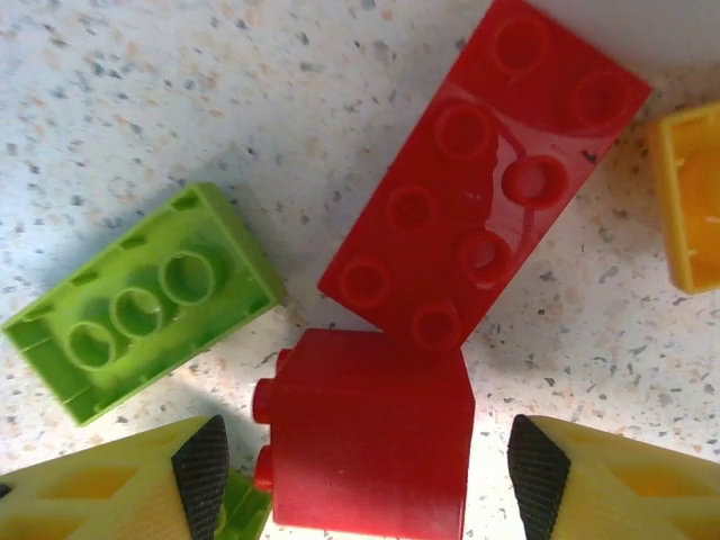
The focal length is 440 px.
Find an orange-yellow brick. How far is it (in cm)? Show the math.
Position in the image: (692, 203)
Opposite edges: (683, 110), (683, 290)
Size in the image = 290 - 110 = 180 px
True size ≈ 3.1 cm
Distance from the camera = focal length · true size / size in the image = 440 · 3.1 / 180 = 7.6 cm
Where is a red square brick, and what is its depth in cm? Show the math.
Position in the image: (371, 440)
Opposite edges: (267, 424), (470, 443)
Size in the image = √((470 - 267)² + (443 - 424)²) = 204 px
True size ≈ 3.8 cm
Distance from the camera = focal length · true size / size in the image = 440 · 3.8 / 204 = 8.2 cm
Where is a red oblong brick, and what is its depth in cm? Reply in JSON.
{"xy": [489, 169], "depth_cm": 8.0}
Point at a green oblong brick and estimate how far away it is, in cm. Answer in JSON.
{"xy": [141, 297], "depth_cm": 10.5}
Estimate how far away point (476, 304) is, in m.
0.09
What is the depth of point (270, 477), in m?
0.09
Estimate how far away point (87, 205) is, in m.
0.11
